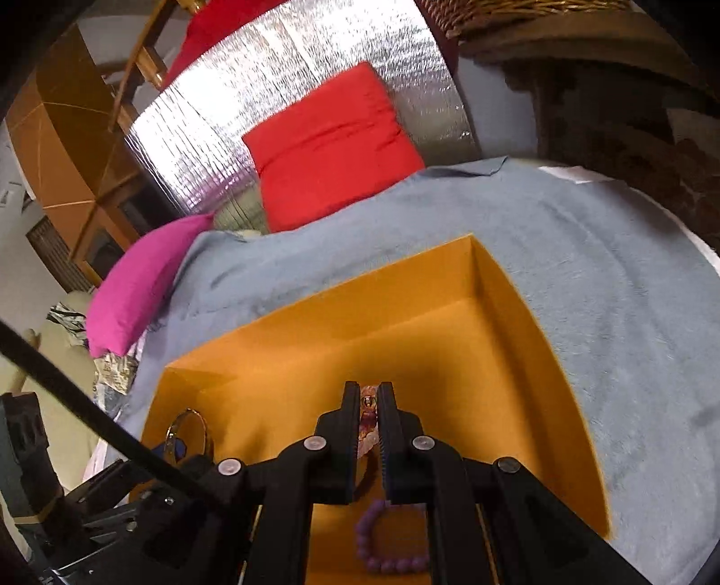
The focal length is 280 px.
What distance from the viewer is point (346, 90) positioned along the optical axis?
20.09 inches

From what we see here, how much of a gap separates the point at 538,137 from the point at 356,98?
1.862ft

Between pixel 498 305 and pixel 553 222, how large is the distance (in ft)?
0.482

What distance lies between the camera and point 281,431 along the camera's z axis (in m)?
0.217

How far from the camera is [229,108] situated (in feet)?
1.837

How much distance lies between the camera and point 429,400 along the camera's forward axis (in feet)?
0.595

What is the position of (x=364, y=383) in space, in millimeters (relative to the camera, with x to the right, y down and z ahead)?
(0, 52, 215)

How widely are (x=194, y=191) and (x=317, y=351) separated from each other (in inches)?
33.98

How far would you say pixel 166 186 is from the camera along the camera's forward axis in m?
0.704

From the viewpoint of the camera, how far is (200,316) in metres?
0.445

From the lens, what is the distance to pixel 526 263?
0.218 meters

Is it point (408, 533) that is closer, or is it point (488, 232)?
point (408, 533)

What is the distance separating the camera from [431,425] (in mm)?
169

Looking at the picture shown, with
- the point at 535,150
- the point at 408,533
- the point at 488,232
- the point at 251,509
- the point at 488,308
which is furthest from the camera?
the point at 535,150

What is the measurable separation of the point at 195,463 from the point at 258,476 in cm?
9.4

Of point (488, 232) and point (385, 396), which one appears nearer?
point (385, 396)

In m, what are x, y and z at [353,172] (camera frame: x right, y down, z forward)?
(-0.025, -0.314, 0.541)

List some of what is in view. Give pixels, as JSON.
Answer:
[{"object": "bangle", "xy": [205, 432]}, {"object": "pale pink bead bracelet", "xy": [368, 407]}, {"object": "purple bead bracelet", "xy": [387, 549]}]
